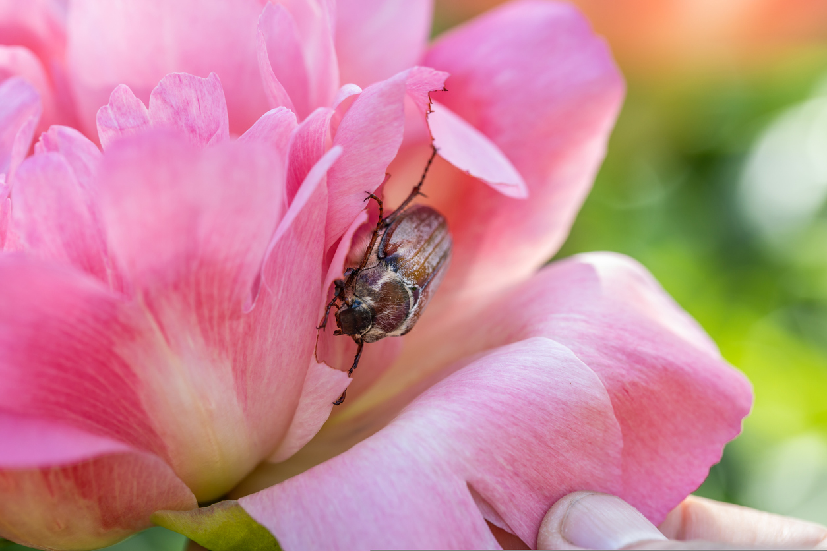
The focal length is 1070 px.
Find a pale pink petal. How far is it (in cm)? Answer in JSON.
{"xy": [624, 358], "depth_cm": 16.7}
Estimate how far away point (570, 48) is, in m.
0.204
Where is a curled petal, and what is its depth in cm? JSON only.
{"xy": [371, 141], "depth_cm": 15.1}
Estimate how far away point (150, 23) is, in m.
0.179
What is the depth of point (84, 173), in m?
0.145
